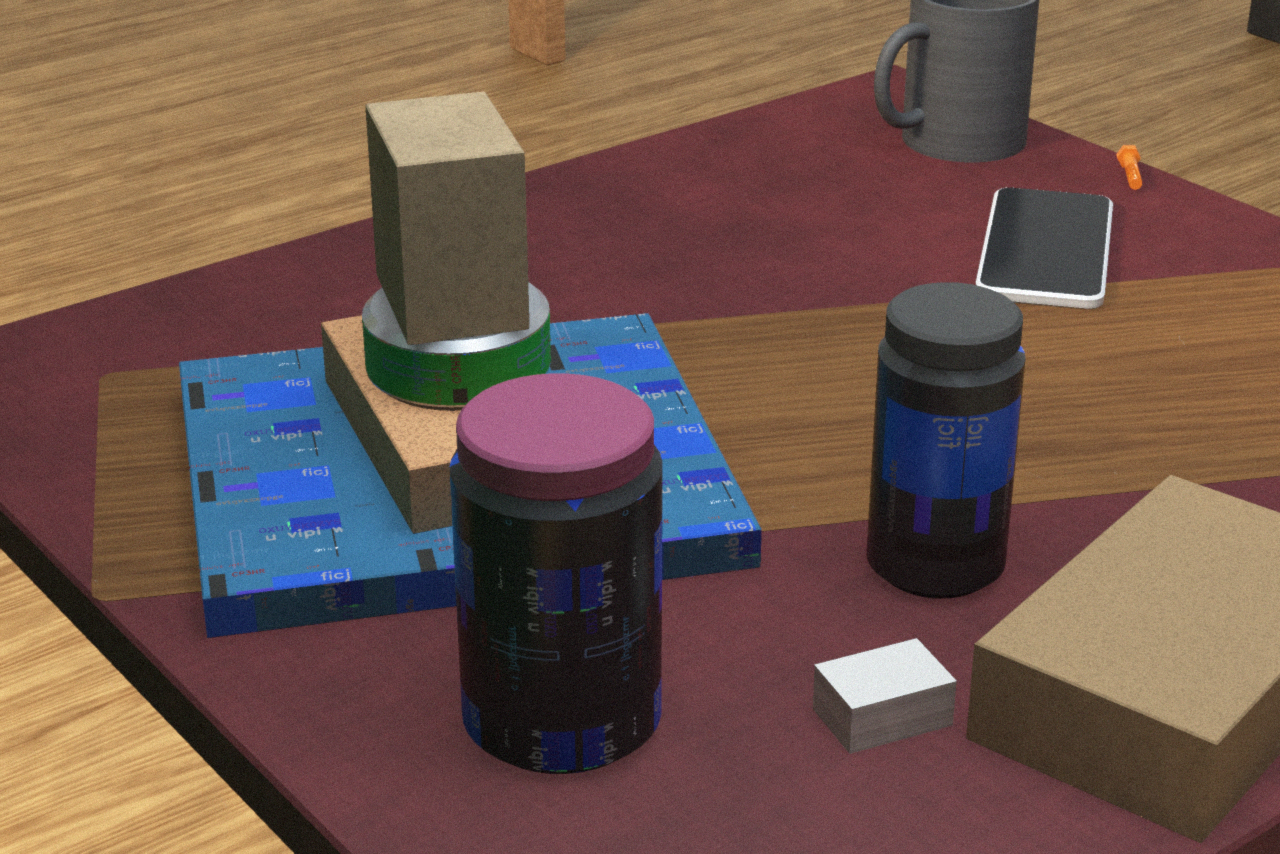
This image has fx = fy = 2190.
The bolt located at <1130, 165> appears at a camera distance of 134.0 cm.
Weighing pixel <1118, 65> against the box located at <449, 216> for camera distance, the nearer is the box located at <449, 216>.
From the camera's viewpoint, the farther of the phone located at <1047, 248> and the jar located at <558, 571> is the phone.
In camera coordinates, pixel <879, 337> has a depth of 116.0 cm.
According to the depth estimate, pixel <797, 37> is 348.5 cm from the camera.
